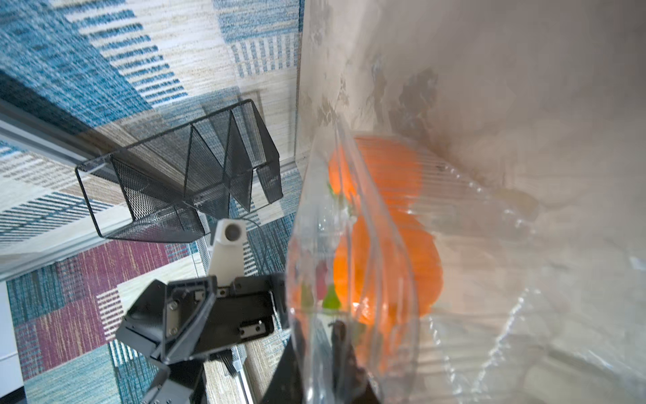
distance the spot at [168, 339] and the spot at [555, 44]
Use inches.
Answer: 12 inches.
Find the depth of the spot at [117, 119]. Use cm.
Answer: 37 centimetres.
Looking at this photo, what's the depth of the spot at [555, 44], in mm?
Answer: 83 millimetres.
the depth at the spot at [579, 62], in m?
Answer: 0.08 metres.
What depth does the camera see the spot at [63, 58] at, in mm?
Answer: 261 millimetres.
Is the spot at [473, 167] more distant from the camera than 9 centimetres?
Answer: Yes.
